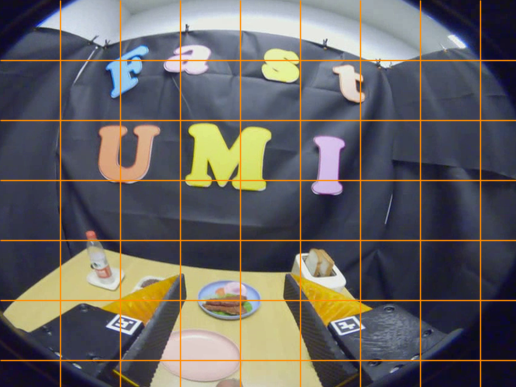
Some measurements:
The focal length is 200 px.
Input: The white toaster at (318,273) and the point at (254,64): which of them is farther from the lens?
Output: Farther: the point at (254,64)
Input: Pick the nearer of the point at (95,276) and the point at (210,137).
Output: The point at (95,276) is closest.
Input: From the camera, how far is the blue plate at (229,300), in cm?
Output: Somewhere near 51 cm.
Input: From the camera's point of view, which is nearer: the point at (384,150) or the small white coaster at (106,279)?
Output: It looks like the small white coaster at (106,279) is nearer.
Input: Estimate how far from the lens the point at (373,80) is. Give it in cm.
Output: It's roughly 85 cm from the lens.
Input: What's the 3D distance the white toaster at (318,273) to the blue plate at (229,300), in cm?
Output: The distance is about 29 cm.
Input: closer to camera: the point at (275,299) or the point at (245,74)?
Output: Looks like the point at (275,299).
